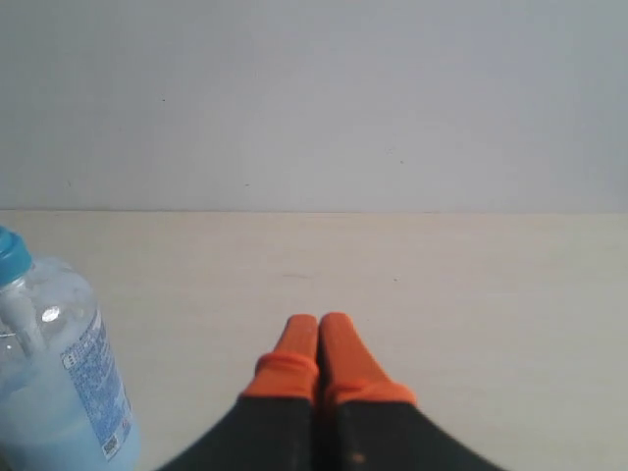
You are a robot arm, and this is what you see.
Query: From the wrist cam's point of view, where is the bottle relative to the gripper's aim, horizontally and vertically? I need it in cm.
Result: That's 15.5 cm to the left and 15.2 cm down.
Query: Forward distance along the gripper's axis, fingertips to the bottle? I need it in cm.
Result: 14.5 cm forward.
